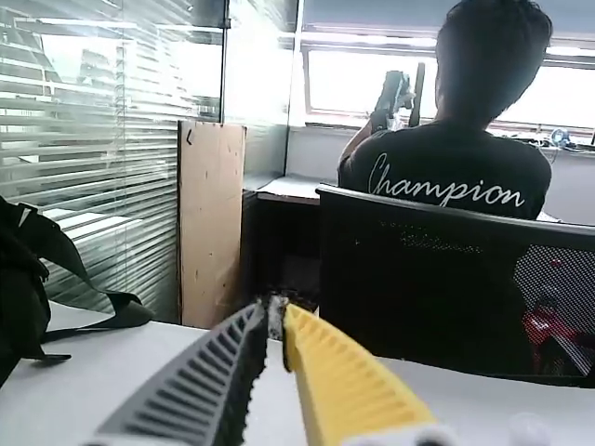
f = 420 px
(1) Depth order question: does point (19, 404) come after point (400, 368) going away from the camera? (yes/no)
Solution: No
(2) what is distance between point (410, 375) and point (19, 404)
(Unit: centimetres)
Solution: About 32.9 cm
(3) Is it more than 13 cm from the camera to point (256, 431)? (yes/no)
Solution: Yes
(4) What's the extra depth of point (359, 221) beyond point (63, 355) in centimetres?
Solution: About 21.5 cm
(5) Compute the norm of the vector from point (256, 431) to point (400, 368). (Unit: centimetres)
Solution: About 16.0 cm
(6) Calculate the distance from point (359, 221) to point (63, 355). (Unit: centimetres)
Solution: About 38.1 cm
